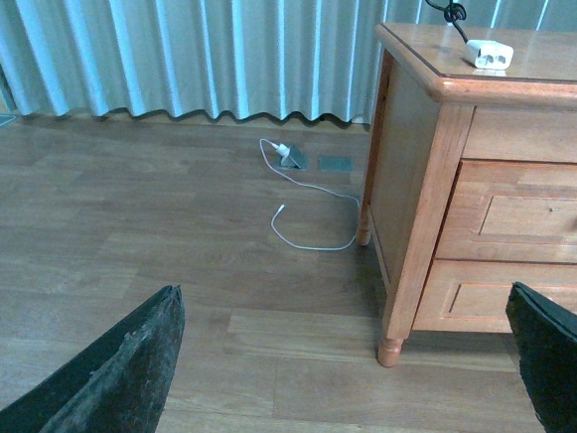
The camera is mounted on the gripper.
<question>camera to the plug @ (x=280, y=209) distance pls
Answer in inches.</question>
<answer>45.2 inches</answer>
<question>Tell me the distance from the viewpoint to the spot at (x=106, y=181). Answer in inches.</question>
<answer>49.5 inches</answer>
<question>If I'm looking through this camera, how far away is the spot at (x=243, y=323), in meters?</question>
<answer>0.794 meters</answer>
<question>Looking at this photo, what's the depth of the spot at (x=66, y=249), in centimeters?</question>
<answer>97.9 centimeters</answer>
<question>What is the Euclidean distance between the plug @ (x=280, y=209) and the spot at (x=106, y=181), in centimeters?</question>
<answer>56.6 centimeters</answer>
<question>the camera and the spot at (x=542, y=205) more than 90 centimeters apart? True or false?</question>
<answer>False</answer>
